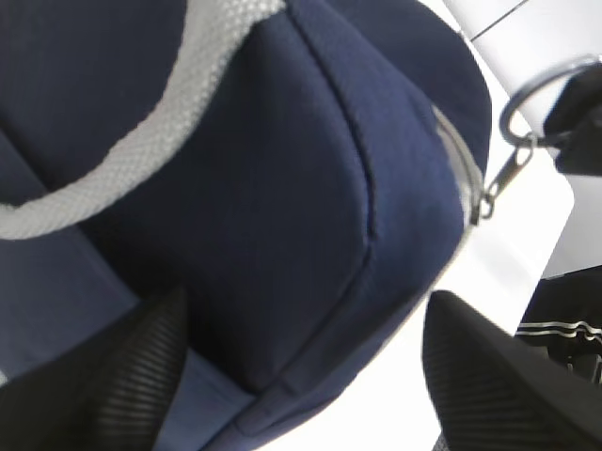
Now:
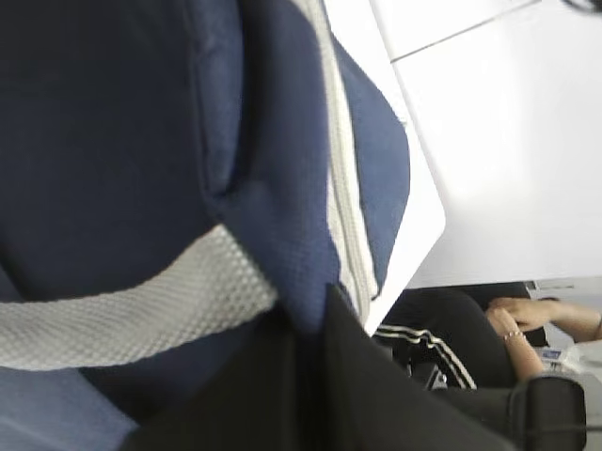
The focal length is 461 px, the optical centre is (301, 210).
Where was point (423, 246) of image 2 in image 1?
[553, 226]
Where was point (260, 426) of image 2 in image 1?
on the gripper
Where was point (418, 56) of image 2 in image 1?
[499, 29]
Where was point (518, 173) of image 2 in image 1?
out of view
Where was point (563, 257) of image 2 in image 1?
out of view
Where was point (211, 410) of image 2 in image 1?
on the gripper
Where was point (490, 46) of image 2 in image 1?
out of view
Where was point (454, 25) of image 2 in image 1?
out of view
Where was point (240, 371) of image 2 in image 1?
on the gripper
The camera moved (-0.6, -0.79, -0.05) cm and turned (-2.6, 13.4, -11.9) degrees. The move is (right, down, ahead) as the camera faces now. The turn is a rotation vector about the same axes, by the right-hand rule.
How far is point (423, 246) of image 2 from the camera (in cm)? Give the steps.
Match in image 1: (553, 226)
Lens distortion: small
Without the rotation = (553, 226) rotated by (2.6, -13.4, 11.9) degrees = (421, 241)
Shift in y = 241 − 246 = -5 px, too small to triangulate
Estimated depth ≈ 66.8 cm
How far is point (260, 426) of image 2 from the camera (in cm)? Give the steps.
Match in image 1: it moves with the camera, so can't triangulate
Estimated depth ≈ 6.1 cm
